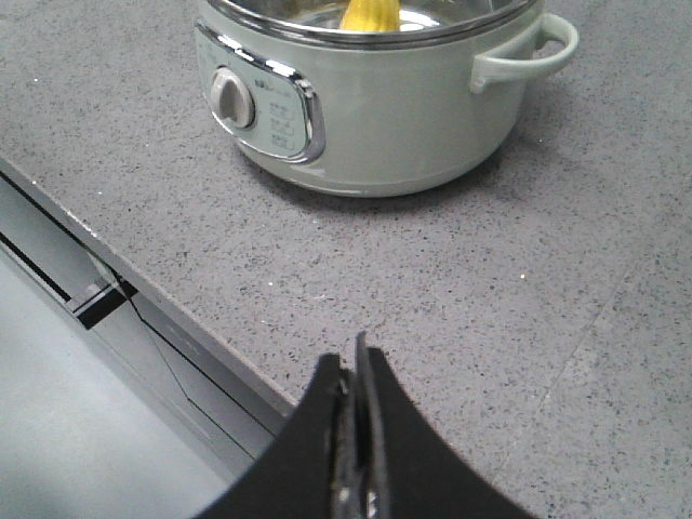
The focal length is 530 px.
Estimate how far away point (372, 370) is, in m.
0.10
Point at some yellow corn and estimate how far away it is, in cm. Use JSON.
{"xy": [371, 21], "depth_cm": 39.6}
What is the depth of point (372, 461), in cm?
8.0
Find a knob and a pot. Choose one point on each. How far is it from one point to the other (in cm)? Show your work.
Knob: pixel (231, 102), depth ≈ 34.4 cm
Pot: pixel (344, 112), depth ≈ 32.1 cm
Offset in the image plane ≈ 7.4 cm
Depth offset = 34.4 − 32.1 = 2.3 cm
Distance = √(offset in the image plane² + depth offset²) = √(7.4² + 2.3²) = 7.7 cm
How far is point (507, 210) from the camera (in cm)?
39.7
